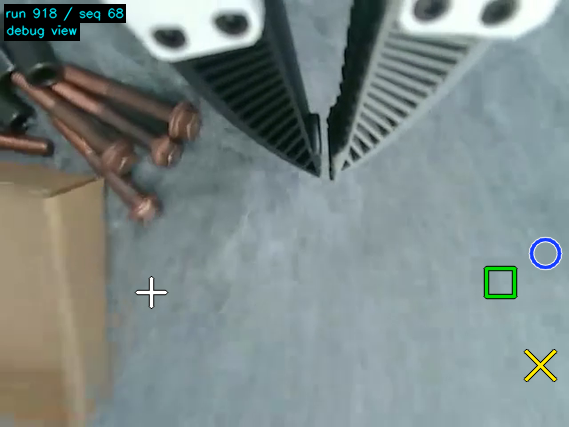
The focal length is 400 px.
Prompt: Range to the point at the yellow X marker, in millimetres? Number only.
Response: 260

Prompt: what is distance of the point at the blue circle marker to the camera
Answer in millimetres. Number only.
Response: 227

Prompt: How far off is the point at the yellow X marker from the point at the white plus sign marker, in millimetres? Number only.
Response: 254

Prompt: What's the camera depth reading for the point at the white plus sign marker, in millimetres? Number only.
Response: 248

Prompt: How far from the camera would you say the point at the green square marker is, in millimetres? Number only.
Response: 236

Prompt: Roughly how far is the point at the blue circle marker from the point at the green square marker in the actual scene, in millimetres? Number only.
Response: 29

